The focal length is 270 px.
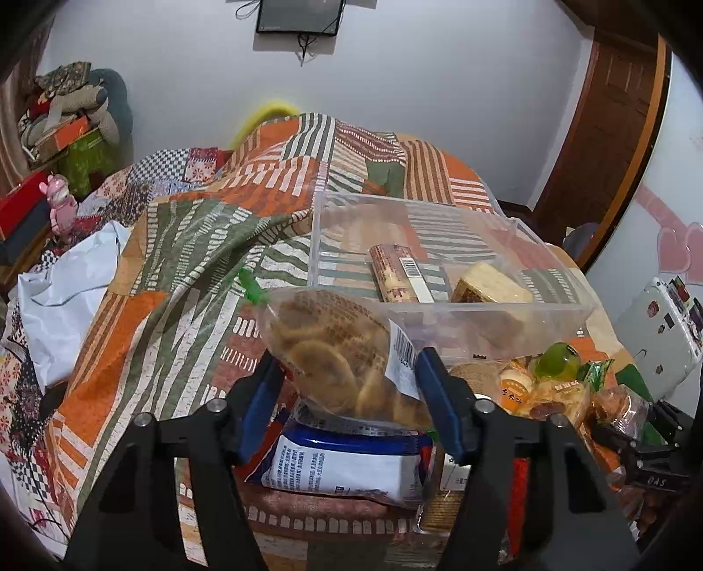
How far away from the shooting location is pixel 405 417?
0.093 metres

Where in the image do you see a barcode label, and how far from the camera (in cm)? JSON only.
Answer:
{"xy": [402, 352], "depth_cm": 10.5}

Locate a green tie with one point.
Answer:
[251,288]

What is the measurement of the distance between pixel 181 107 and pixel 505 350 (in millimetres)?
1650

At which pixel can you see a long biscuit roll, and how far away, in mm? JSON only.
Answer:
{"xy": [396, 272], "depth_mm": 248}

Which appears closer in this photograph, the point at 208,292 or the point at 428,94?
the point at 208,292

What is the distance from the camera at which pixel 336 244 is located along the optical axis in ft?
1.032

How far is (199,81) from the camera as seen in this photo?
3.042ft

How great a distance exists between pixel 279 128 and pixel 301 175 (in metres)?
0.286

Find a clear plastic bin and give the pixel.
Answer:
(444, 259)

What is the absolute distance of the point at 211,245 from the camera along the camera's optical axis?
230 mm

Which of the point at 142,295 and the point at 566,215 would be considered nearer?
the point at 142,295

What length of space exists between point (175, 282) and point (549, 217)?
8.056 feet

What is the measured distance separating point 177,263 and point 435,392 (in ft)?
0.796

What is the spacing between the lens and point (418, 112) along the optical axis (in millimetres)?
1338

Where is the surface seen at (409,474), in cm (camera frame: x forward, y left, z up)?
(10.5, -2.8, -9.2)

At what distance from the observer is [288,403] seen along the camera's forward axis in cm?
11.3

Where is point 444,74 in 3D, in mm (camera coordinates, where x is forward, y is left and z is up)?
(1158, -543, 1221)

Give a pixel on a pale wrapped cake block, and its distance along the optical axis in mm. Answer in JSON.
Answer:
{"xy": [492, 286], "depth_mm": 229}

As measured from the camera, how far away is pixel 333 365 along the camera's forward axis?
0.281 ft

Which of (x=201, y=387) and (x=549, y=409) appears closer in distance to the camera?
(x=549, y=409)

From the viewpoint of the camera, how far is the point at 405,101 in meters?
1.277
